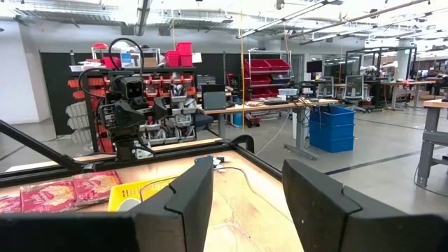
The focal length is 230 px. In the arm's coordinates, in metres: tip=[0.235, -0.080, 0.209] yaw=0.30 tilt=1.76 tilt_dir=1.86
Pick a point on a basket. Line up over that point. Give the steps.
Basket: at (124, 191)
Spot straight below the gripper: below the picture
Error right in the picture ~ -0.214 m
Error up in the picture ~ 0.311 m
Picture right, in the arm's axes = (cos(yaw), sin(yaw)) = (cos(0.30), sin(0.30)) = (0.955, 0.296)
Picture up, in the arm's axes = (-sin(yaw), cos(yaw)) = (-0.296, 0.955)
Move = error right * picture right + error up * picture up = -0.214 * (0.955, 0.296) + 0.311 * (-0.296, 0.955) = (-0.296, 0.234) m
New position = tip + move = (0.235, -0.080) + (-0.296, 0.234) = (-0.061, 0.154) m
Distance to move = sqrt((-0.296)**2 + 0.234**2) = 0.377 m
Already lined up (within 0.02 m)? 0.377 >= 0.02, so no
